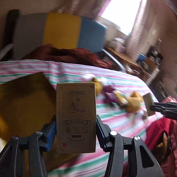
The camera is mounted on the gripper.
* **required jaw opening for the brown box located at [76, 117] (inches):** 2
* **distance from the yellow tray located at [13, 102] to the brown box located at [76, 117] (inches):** 10
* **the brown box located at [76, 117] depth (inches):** 4
